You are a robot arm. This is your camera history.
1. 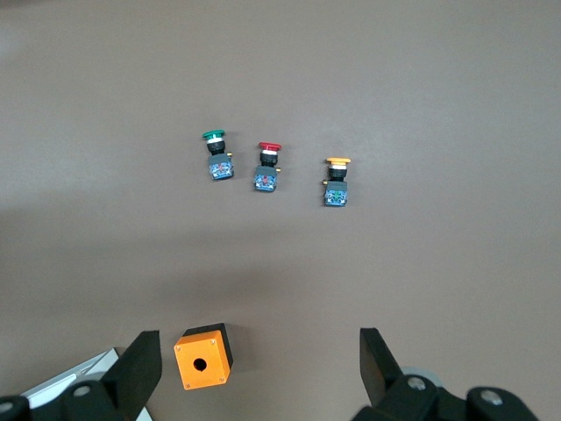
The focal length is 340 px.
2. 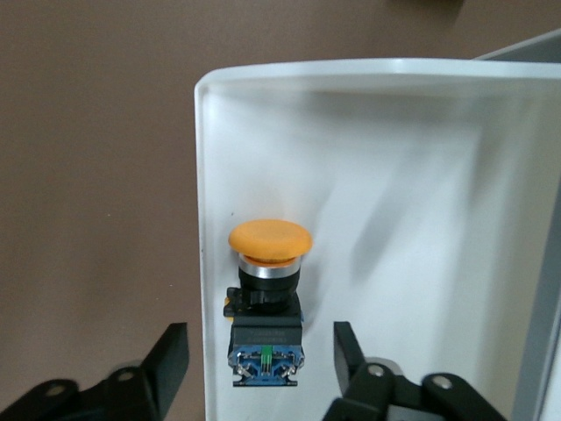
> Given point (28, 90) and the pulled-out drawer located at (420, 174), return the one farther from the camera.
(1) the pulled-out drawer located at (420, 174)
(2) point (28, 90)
2
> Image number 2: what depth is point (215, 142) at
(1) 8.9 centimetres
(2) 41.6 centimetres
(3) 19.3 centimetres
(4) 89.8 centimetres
3
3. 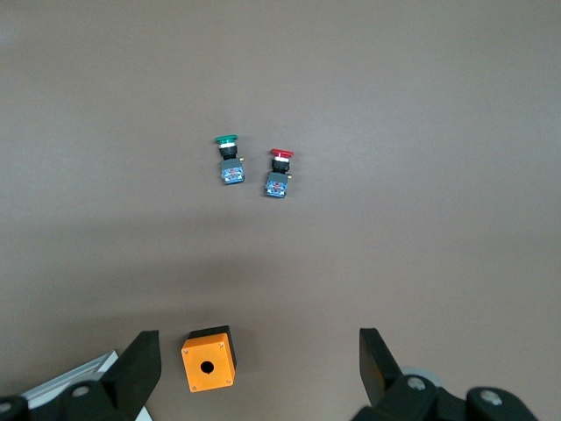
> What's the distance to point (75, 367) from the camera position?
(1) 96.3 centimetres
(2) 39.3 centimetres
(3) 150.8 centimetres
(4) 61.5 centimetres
4
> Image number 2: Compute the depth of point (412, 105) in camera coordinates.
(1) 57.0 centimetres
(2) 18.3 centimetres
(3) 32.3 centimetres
2
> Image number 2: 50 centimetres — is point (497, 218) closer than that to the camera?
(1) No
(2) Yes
2
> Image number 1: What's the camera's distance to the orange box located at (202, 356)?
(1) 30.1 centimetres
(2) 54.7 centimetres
2
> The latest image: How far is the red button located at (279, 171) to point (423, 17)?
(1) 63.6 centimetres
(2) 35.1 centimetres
2
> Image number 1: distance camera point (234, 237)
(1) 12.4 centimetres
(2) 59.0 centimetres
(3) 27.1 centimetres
2
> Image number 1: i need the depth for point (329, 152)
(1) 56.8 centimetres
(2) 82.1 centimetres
1
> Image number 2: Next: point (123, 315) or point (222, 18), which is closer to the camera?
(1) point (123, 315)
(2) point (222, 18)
2
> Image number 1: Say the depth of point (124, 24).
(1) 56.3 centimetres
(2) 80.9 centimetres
1
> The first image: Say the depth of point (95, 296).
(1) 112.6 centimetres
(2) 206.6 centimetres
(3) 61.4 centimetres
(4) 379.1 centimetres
3
